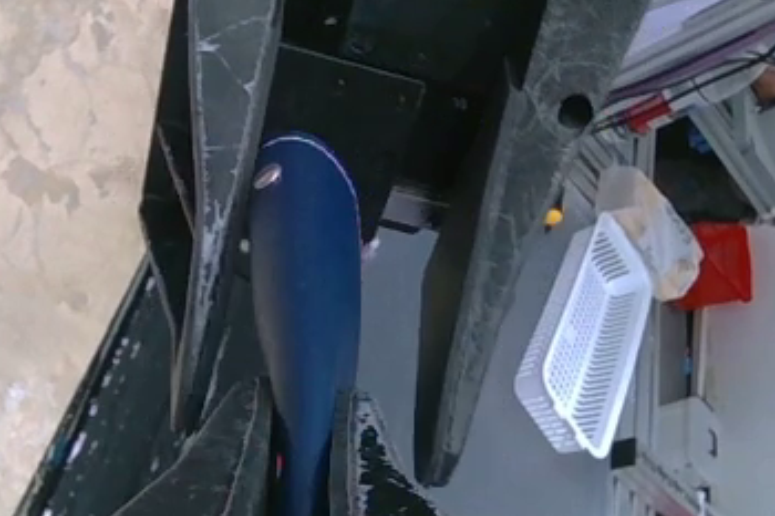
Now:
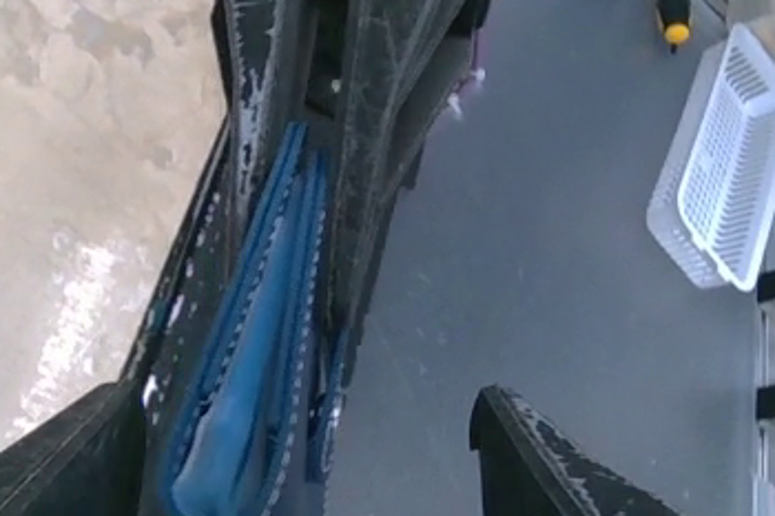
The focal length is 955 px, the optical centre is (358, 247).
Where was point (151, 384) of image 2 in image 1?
out of view
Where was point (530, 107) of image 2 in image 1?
[417, 275]
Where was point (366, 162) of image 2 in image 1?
moved
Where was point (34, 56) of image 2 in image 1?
out of view
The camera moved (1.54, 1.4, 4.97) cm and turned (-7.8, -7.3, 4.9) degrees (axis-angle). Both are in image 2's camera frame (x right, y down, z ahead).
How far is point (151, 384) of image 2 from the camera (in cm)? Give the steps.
Match in image 1: out of view, so can't triangulate
Depth by eye: about 46.3 cm
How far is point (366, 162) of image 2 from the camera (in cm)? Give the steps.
Match in image 1: it moved, so can't triangulate
Depth by eye: about 16.0 cm
